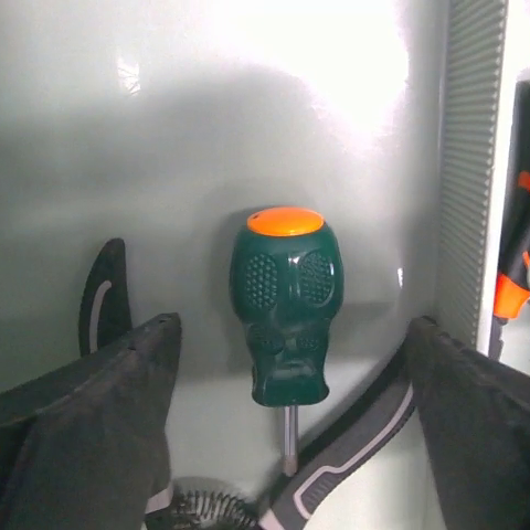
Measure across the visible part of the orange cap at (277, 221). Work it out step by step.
Physical size ≈ 2.1 cm
Endpoints: (247, 221), (324, 221)
Size in pixels = 324 - 247 = 77 px
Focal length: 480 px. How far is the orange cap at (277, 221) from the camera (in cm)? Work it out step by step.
Depth = focal length · physical size / size in pixels = 480 · 2.1 / 77 = 13.1 cm
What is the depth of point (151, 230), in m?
0.151
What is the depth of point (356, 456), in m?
0.170
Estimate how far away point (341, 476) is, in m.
0.173
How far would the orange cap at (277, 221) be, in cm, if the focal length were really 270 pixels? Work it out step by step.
Depth = focal length · physical size / size in pixels = 270 · 2.1 / 77 = 7.4 cm
